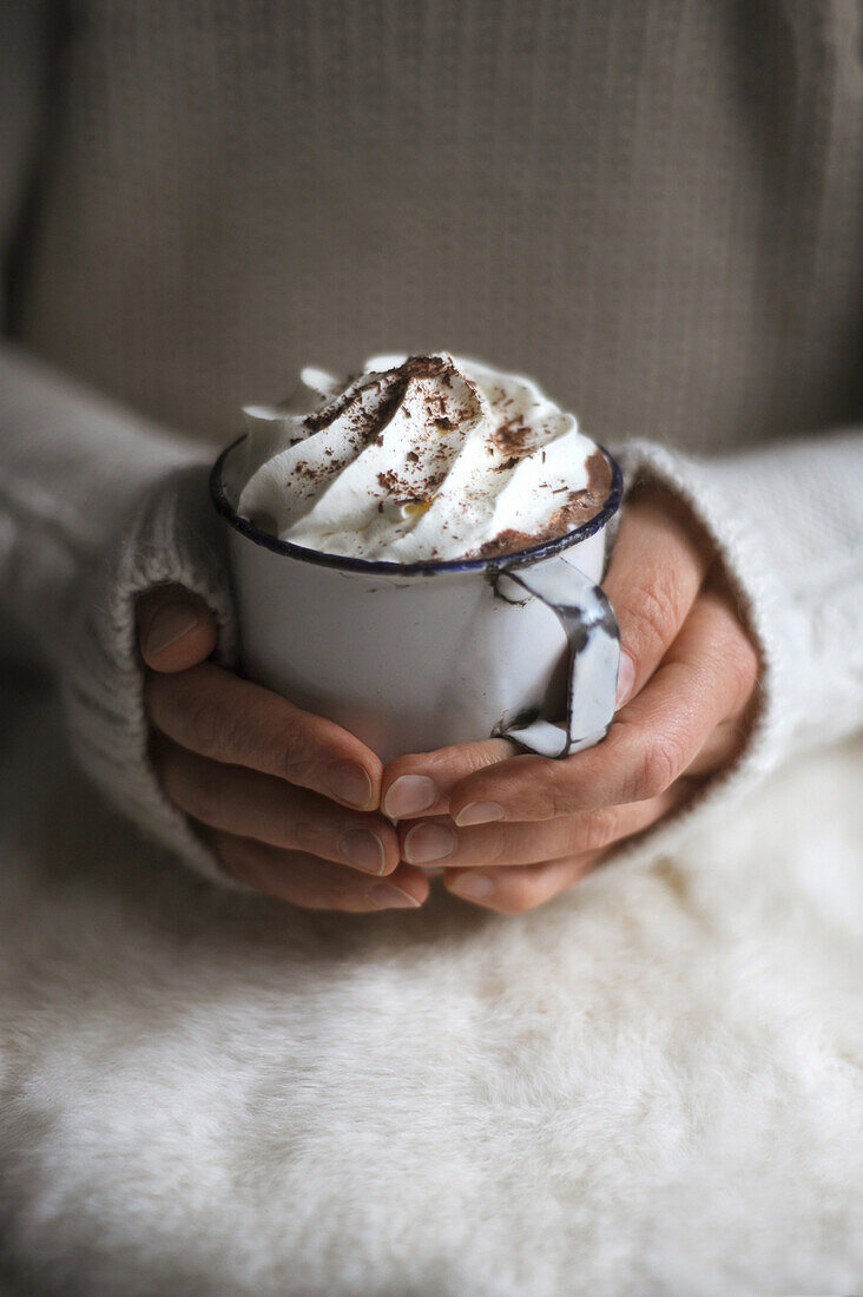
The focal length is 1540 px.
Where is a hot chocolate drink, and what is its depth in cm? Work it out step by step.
Position in the image: (420, 463)
Opposite edges: (241, 463), (608, 466)
Size in the image = sqrt((608 - 241)^2 + (466 - 463)^2) = 367 px
Physical size: about 7.8 cm
Distance = focal length * physical size / size in the image = 1540 * 7.8 / 367 = 32.7 cm
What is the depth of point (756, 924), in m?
0.376
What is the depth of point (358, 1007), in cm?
34.7
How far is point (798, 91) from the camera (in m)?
0.465
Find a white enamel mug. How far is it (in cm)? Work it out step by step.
Position in the image: (433, 636)
Opposite edges: (237, 609), (616, 663)
Size in the image = sqrt((616 - 237)^2 + (663 - 609)^2) = 383 px
Physical size: about 7.8 cm
Distance = focal length * physical size / size in the image = 1540 * 7.8 / 383 = 31.4 cm
